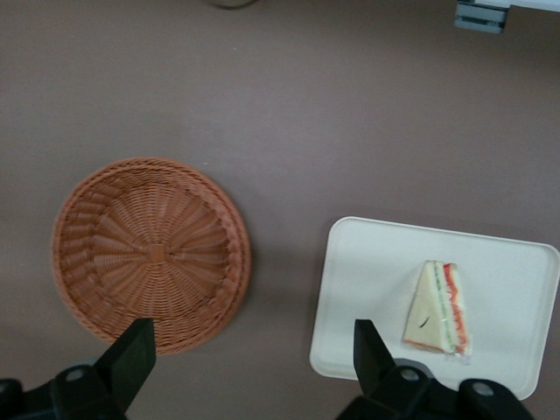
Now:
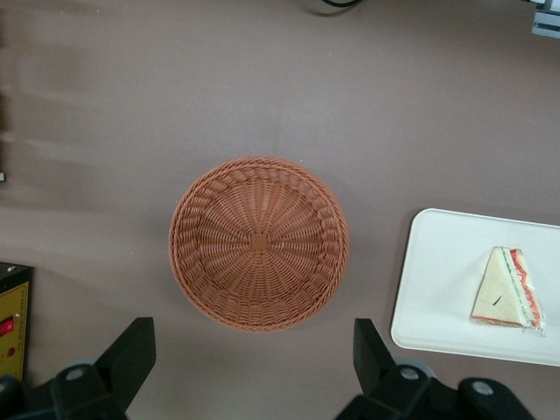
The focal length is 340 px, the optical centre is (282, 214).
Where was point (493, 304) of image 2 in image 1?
[421, 327]
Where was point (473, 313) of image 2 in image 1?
[405, 337]
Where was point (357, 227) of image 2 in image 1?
[269, 237]
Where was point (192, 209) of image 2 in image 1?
[79, 215]
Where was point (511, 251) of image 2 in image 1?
[444, 266]
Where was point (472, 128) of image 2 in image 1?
[394, 127]
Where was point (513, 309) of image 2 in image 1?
[437, 332]
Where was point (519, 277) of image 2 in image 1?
[449, 295]
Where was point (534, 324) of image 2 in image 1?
[459, 349]
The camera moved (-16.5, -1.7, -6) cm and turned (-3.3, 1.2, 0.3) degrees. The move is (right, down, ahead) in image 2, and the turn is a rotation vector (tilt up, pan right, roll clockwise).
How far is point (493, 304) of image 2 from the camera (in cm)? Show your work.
Same point in image 1: (421, 327)
Lens distortion: small
With the camera's turn undone = (421, 327) rotated by (3.3, -1.2, -0.3) degrees = (411, 304)
Shift in x = 411 - 493 = -82 px
Pixels from centre = 411 - 282 = 129 px
Depth = (focal length × move right - pixels from centre × move ahead) / shift = (340 × (-16.5) - 129 × (-6)) / (-82) = (-5610 - (-774)) / (-82) = -4836 / (-82) = 59.0 cm
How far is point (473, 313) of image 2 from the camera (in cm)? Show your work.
Same point in image 1: (405, 337)
Lens distortion: small
With the camera's turn undone = (405, 337) rotated by (3.3, -1.2, -0.3) degrees = (395, 314)
Shift in x = 395 - 473 = -78 px
Pixels from centre = 395 - 282 = 113 px
Depth = (focal length × move right - pixels from centre × move ahead) / shift = (340 × (-16.5) - 113 × (-6)) / (-78) = (-5610 - (-678)) / (-78) = -4932 / (-78) = 63.2 cm
